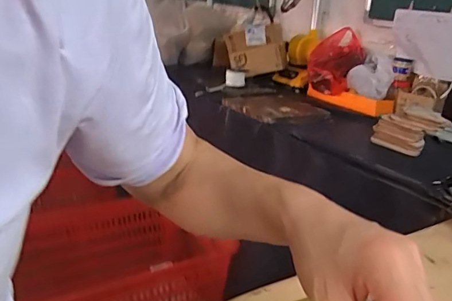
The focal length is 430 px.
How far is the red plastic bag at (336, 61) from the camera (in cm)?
159.9
